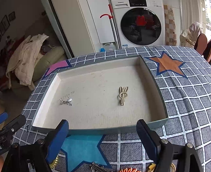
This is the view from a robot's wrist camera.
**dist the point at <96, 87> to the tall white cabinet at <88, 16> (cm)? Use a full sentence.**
The 3D distance between the point at <96, 87> and the tall white cabinet at <88, 16> comes to 104.2 centimeters.

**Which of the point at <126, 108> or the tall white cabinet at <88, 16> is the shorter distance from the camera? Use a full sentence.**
Measured from the camera, the closer of the point at <126, 108> and the tall white cabinet at <88, 16> is the point at <126, 108>.

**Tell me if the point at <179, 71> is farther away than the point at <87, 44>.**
No

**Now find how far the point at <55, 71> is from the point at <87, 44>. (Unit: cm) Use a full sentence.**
The distance of the point at <87, 44> from the point at <55, 71> is about 67.5 centimeters.

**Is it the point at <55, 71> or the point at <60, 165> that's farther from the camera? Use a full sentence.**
Comparing the point at <60, 165> and the point at <55, 71>, the more distant object is the point at <55, 71>.

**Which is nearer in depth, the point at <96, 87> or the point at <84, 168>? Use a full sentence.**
In the depth comparison of the point at <96, 87> and the point at <84, 168>, the closer one is the point at <84, 168>.

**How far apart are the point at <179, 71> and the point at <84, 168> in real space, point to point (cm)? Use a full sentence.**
The actual distance between the point at <179, 71> and the point at <84, 168> is close to 34.9 centimeters.

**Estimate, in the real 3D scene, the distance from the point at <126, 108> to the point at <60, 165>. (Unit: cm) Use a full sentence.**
Between the point at <126, 108> and the point at <60, 165>, the distance is 18.5 centimeters.

